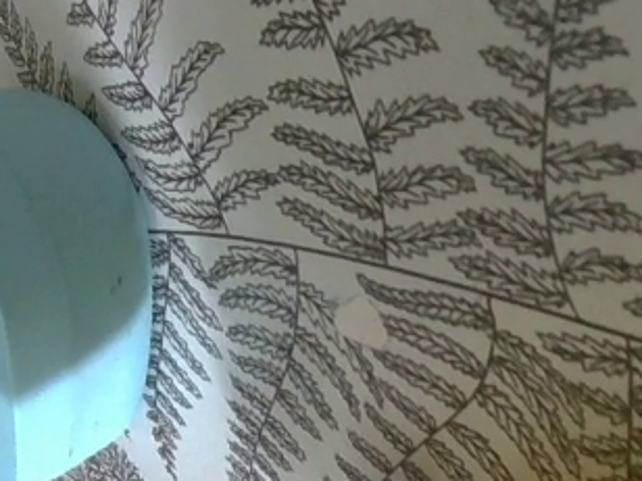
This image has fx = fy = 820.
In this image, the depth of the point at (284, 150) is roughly 86 mm.
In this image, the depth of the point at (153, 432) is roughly 130 mm.
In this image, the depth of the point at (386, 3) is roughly 71 mm.
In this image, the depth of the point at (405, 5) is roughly 70 mm.
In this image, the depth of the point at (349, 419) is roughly 93 mm.
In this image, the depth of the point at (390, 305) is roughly 83 mm.
